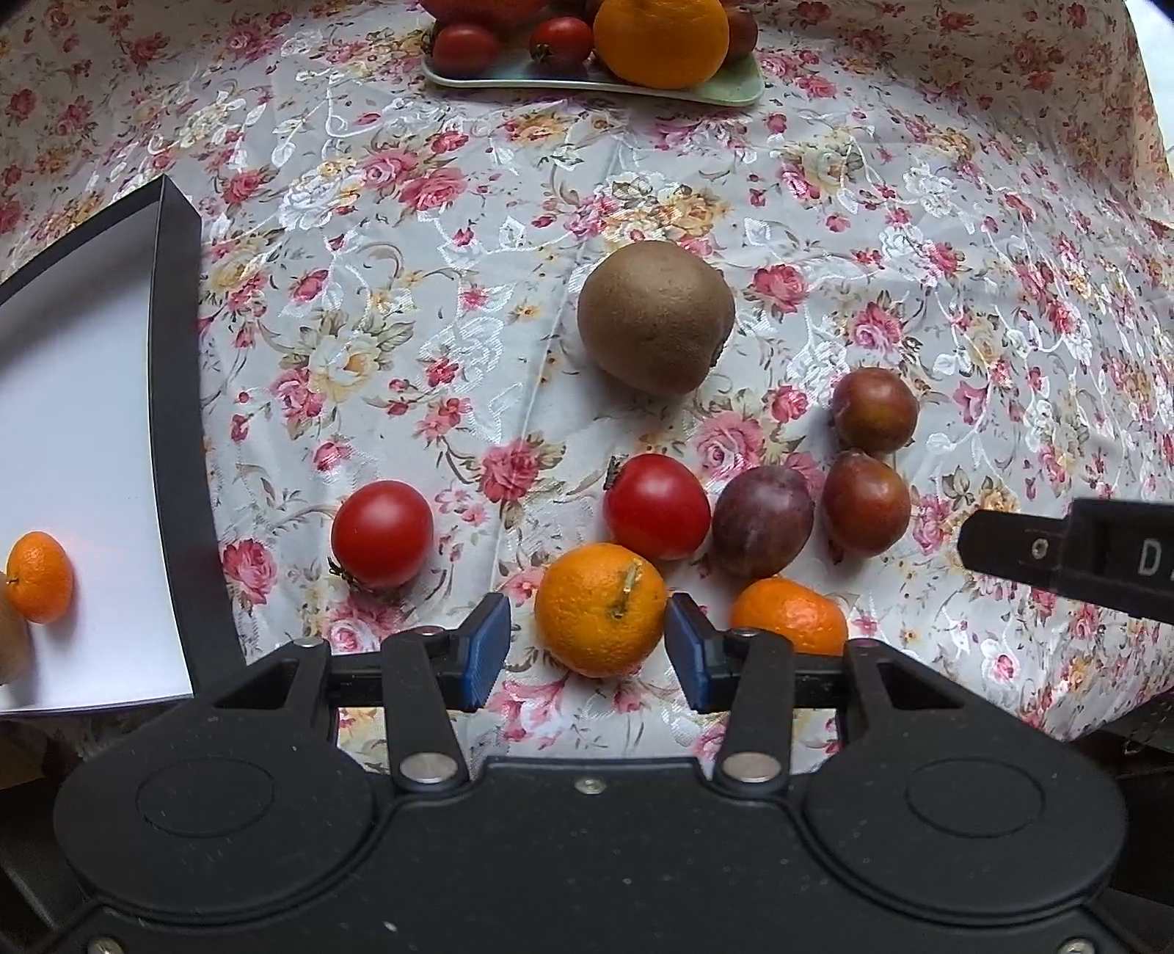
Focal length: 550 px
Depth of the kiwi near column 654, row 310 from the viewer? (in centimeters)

~16.6cm

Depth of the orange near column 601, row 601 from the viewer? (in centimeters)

~15.2cm

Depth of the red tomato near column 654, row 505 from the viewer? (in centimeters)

~17.1cm

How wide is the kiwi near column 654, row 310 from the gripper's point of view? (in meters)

~0.051m

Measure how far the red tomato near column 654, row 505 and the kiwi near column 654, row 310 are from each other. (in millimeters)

~61mm

